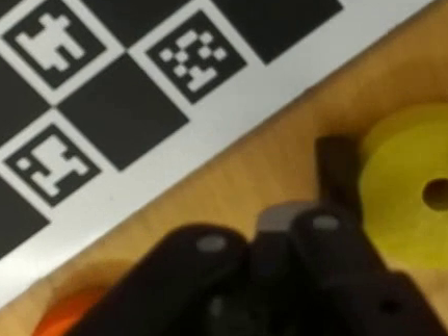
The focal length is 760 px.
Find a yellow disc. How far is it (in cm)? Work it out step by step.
Pixel: (442, 178)
Endpoints: (440, 104), (440, 267)
Span in the image = 267 - 104 = 163 px
Real span ≈ 3.5 cm
Distance = focal length · real span / span in the image = 760 · 3.5 / 163 = 16.3 cm
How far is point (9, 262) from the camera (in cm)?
17.1
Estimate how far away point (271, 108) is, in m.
0.159
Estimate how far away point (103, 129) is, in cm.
15.9
